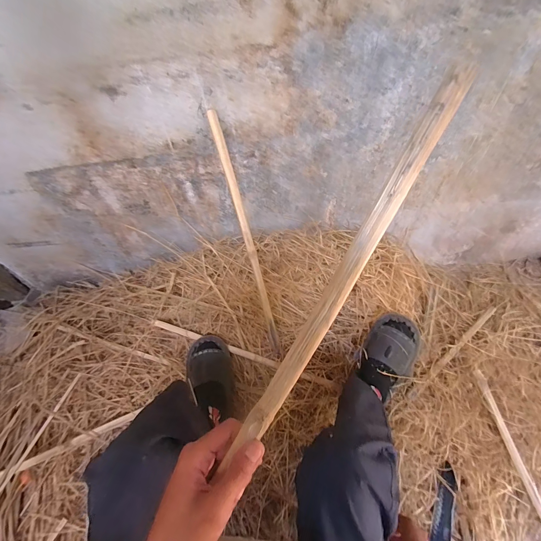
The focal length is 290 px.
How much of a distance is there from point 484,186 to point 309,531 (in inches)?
36.51

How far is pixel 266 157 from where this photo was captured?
2.487ft

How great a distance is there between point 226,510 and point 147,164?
76.0 cm

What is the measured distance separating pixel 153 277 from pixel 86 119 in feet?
1.75

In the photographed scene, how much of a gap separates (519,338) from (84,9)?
1.37 meters

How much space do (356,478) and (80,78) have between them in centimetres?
85.9

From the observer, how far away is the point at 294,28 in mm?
542

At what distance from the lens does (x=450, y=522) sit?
2.230 feet

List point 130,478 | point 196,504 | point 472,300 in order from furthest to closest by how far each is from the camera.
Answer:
point 472,300, point 130,478, point 196,504

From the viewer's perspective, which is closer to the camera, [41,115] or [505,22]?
[505,22]

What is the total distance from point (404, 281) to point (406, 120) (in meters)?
0.45

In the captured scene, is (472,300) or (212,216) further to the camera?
(472,300)

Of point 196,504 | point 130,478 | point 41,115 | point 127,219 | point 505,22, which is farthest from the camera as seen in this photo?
point 127,219

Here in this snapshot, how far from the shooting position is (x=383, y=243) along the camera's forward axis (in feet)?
3.02

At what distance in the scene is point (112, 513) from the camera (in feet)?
1.15

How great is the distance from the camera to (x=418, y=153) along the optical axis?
0.23 m

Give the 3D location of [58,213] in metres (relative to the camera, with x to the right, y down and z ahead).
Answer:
(-0.644, -0.172, 0.881)

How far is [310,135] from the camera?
0.71 meters

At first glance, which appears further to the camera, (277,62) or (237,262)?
(237,262)

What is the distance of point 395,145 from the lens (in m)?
0.73

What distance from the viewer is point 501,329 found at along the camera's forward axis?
0.93 m

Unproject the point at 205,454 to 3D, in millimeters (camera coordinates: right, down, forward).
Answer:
(-64, 180, 284)

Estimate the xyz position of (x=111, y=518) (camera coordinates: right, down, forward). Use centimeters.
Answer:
(-19.1, 30.0, 35.1)
